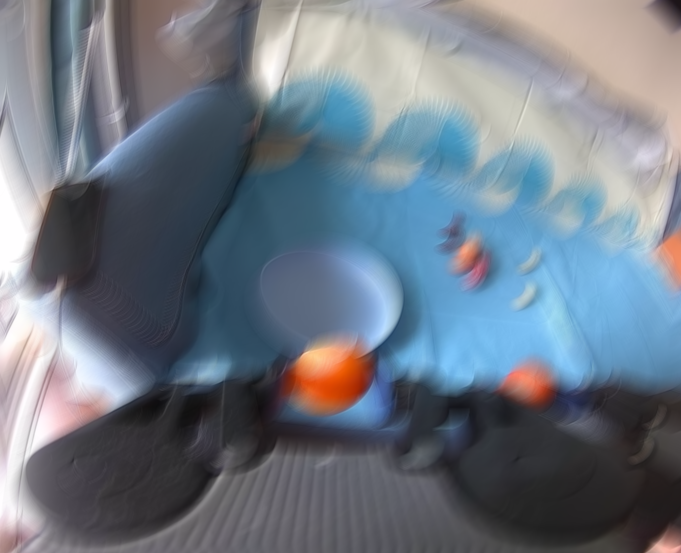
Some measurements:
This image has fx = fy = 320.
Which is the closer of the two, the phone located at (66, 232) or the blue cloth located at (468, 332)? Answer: the phone
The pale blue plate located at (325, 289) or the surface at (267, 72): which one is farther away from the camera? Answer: the surface at (267, 72)
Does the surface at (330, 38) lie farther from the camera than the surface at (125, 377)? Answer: yes
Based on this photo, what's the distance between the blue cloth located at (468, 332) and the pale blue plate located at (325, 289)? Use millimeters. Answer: 230 millimeters
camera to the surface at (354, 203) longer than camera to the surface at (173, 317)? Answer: yes
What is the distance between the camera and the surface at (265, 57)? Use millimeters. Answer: 592 millimeters
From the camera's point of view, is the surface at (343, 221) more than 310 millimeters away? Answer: yes
